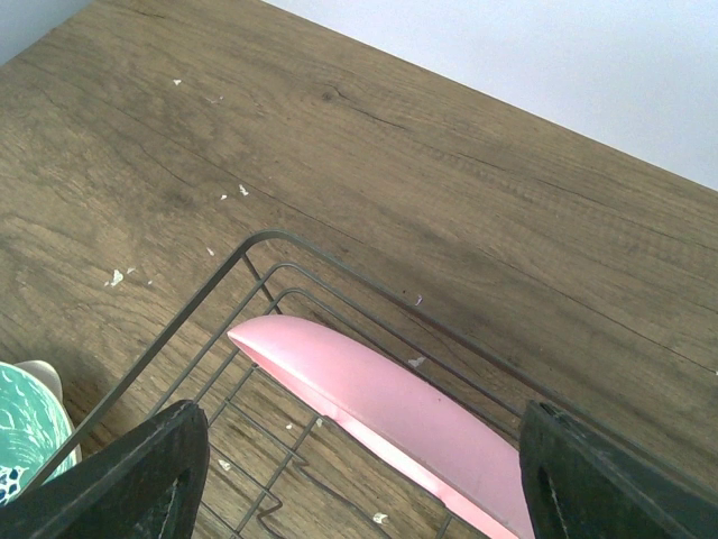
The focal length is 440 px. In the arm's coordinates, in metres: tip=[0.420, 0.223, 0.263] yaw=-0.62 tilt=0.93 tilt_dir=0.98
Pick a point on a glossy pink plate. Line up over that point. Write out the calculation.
Glossy pink plate: pixel (405, 420)
Going straight down, the gripper lands at: (376, 480)
Error right in the picture ≈ 0.011 m
Error up in the picture ≈ 0.008 m
Picture right, in the arm's axes = (cos(yaw), sin(yaw)) = (cos(-0.62), sin(-0.62)) = (0.814, -0.581)
Picture up, in the arm's axes = (-sin(yaw), cos(yaw)) = (0.581, 0.814)
Move = error right × picture right + error up × picture up = 0.011 × (0.814, -0.581) + 0.008 × (0.581, 0.814) = (0.014, 0.000) m
New position = tip + move = (0.420, 0.223) + (0.014, 0.000) = (0.434, 0.223) m
Length of the move = √(0.014² + 0.000²) = 0.014 m
Lined up before the move (within 0.02 m)? 0.014 < 0.02, so yes
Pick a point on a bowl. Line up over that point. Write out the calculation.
Bowl: pixel (36, 426)
Going straight down, the gripper lands at: (376, 480)
Error right in the picture ≈ -0.243 m
Error up in the picture ≈ 0.033 m
Picture right, in the arm's axes = (cos(yaw), sin(yaw)) = (cos(-0.62), sin(-0.62)) = (0.814, -0.581)
Picture up, in the arm's axes = (-sin(yaw), cos(yaw)) = (0.581, 0.814)
Move = error right × picture right + error up × picture up = -0.243 × (0.814, -0.581) + 0.033 × (0.581, 0.814) = (-0.179, 0.168) m
New position = tip + move = (0.420, 0.223) + (-0.179, 0.168) = (0.241, 0.391) m
Length of the move = √((-0.179)² + 0.168²) = 0.245 m
Lined up before the move (within 0.02 m)? 0.245 ≥ 0.02, so no
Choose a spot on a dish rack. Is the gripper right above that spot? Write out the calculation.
Dish rack: pixel (307, 283)
Going straight down, the gripper lands at: (376, 480)
Error right in the picture ≈ -0.057 m
Error up in the picture ≈ 0.154 m
Picture right, in the arm's axes = (cos(yaw), sin(yaw)) = (cos(-0.62), sin(-0.62)) = (0.814, -0.581)
Picture up, in the arm's axes = (-sin(yaw), cos(yaw)) = (0.581, 0.814)
Move = error right × picture right + error up × picture up = -0.057 × (0.814, -0.581) + 0.154 × (0.581, 0.814) = (0.043, 0.158) m
New position = tip + move = (0.420, 0.223) + (0.043, 0.158) = (0.463, 0.381) m
Length of the move = √(0.043² + 0.158²) = 0.164 m
Lined up (within 0.02 m)? 0.164 ≥ 0.02, so no
